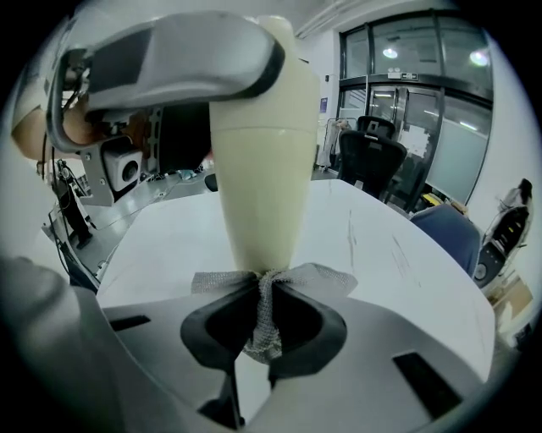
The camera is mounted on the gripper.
[request] What is the distance between the camera and pixel 350,142 (inches)? Tell me briefly.
[reply] Close to 30.6in.
[request] Find the distance between pixel 202,256 and the camera. I need it in inches. Tell me briefly.
[reply] Maybe 6.8in.
[request] Find the depth of pixel 162,280. I need it in inches. Tell me briefly.
[reply] Somewhere near 5.2in.
[request] Tell me if pixel 175,241 is farther away than pixel 312,213. (yes/no)
[reply] No
